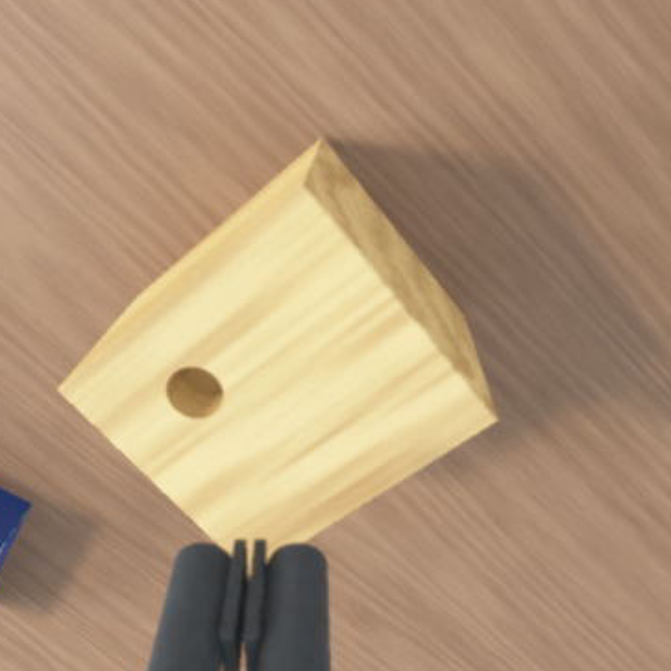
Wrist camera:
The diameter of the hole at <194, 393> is 1.2 cm.
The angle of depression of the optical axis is 67°.
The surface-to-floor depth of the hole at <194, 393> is 1.1 cm.
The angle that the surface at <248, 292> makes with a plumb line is 90°.
